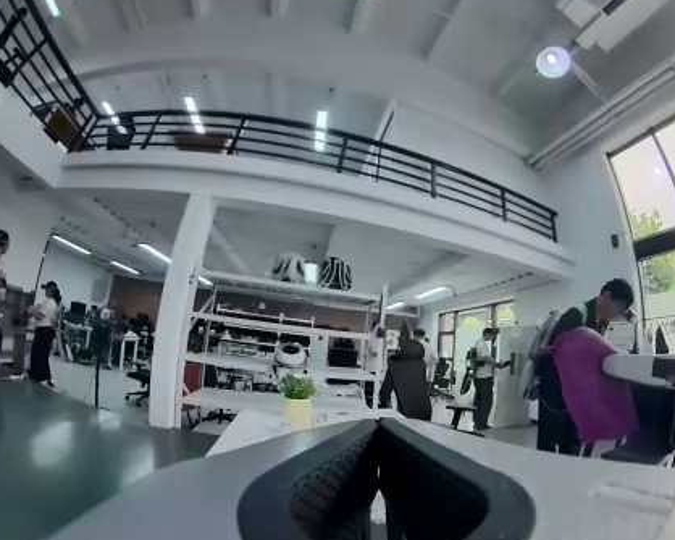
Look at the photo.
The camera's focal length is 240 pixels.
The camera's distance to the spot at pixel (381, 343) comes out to 2.33 metres.
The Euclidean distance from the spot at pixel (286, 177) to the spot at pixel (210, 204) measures 0.86 metres.
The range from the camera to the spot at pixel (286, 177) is 2.49 metres.
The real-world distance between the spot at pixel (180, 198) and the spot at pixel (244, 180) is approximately 0.78 metres.
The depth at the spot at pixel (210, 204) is 2.52 metres.
